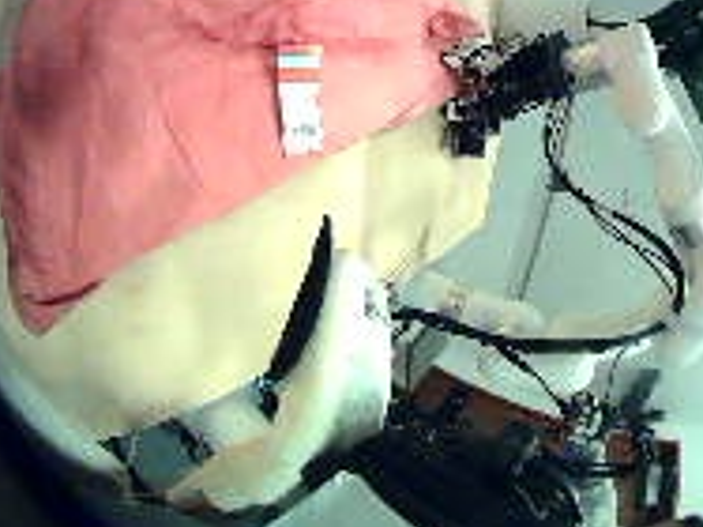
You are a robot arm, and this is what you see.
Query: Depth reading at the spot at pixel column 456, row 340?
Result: 67.3 in
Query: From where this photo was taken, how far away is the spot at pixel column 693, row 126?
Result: 18.2 in
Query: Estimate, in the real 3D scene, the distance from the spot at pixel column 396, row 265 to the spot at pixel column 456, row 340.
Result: 53.6 in
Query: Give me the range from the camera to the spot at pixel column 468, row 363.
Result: 66.9 in
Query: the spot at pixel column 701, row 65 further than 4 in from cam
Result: yes
